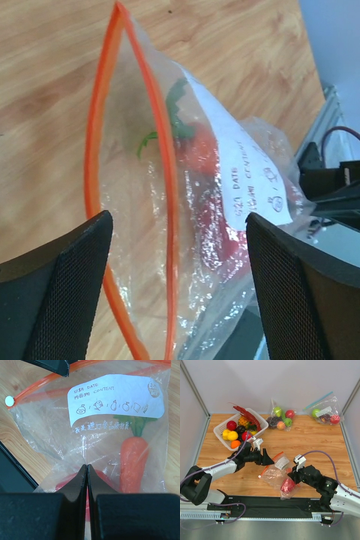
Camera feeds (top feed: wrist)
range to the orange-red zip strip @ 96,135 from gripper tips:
12.3 cm
